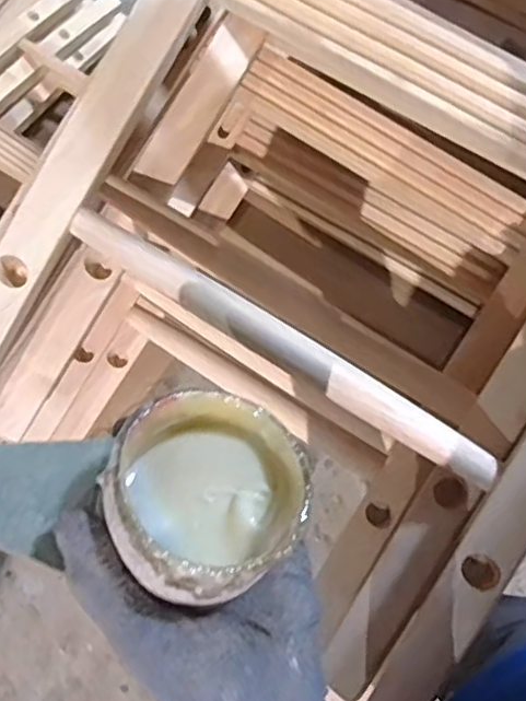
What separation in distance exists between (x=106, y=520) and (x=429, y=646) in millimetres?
223

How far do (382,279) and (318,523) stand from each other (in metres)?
0.33

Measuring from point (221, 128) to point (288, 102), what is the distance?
70 mm

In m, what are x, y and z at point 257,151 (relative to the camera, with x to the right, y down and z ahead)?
(-0.005, -0.172, 0.572)

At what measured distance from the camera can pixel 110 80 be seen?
0.40m

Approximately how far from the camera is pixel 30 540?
27.4 cm

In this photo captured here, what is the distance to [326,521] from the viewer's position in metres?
0.82

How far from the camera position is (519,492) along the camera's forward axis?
1.165 ft

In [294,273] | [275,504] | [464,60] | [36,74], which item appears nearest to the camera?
[275,504]

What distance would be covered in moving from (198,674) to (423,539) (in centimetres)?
19.9

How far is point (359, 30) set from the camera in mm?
398

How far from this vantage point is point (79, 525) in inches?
10.19

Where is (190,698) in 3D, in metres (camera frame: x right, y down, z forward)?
(-0.028, 0.133, 0.254)

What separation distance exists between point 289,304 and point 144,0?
205mm

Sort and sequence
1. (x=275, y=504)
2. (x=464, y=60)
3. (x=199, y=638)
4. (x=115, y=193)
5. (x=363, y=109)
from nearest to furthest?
(x=199, y=638) → (x=275, y=504) → (x=464, y=60) → (x=115, y=193) → (x=363, y=109)

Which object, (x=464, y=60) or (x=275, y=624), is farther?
(x=464, y=60)

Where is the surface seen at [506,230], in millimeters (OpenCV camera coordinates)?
(184, -91, 501)

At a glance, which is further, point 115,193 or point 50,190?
point 115,193

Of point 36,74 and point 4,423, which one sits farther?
point 36,74

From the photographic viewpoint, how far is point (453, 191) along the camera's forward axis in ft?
1.69

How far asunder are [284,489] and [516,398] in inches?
7.21

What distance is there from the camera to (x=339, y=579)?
0.50 meters

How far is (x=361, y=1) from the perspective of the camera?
40.0cm
